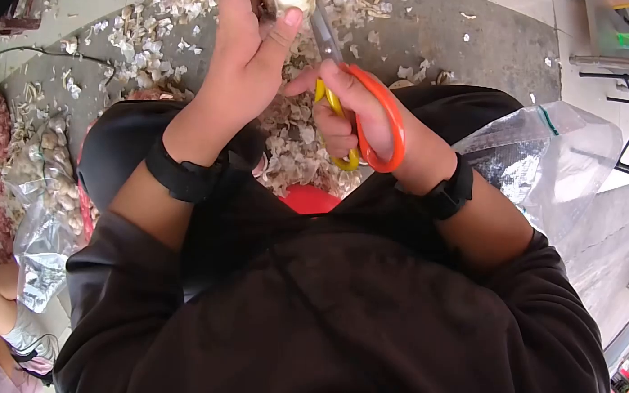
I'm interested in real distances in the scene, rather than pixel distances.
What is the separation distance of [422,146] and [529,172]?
18.8 cm

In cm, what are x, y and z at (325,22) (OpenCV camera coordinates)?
(0.5, -15.4, 21.0)

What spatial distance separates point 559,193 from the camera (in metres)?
0.304

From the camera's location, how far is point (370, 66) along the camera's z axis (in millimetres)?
697

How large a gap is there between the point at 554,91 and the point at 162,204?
128.8 centimetres

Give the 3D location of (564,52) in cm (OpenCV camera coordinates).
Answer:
(103.8, -62.5, 68.7)

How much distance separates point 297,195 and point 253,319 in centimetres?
55.2

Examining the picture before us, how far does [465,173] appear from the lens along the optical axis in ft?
0.793

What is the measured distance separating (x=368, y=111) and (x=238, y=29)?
0.392 feet

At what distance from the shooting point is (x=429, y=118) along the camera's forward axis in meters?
0.340

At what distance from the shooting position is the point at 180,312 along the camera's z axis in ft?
0.601

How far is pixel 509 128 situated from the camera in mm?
257

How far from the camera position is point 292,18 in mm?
180

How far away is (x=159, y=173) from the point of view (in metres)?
0.216

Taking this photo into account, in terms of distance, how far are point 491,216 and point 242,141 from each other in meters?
0.486

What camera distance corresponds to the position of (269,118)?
0.705m

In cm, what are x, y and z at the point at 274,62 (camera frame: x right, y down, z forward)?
(-3.3, -10.1, 19.3)
